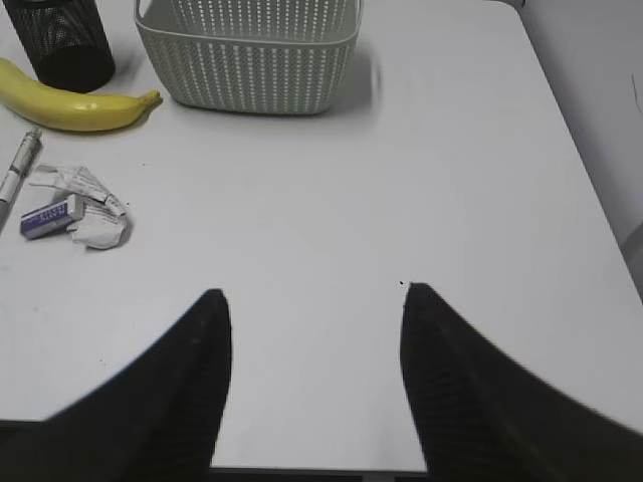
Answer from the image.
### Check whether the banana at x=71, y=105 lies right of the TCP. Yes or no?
No.

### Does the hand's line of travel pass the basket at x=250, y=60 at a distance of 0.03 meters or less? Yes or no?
No.

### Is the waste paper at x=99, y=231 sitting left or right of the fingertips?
Left, judging by the image.

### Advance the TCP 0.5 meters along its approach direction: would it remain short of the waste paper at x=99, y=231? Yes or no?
No.

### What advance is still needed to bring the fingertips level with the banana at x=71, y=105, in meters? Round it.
The banana at x=71, y=105 is 0.36 meters ahead.

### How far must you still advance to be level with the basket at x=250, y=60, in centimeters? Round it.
Approximately 35 centimeters.

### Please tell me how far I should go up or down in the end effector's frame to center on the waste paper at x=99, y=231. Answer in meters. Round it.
You'd move 0.10 meters down.

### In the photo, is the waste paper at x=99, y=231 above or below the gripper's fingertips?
In the photo, the waste paper at x=99, y=231 is above the gripper's fingertips.

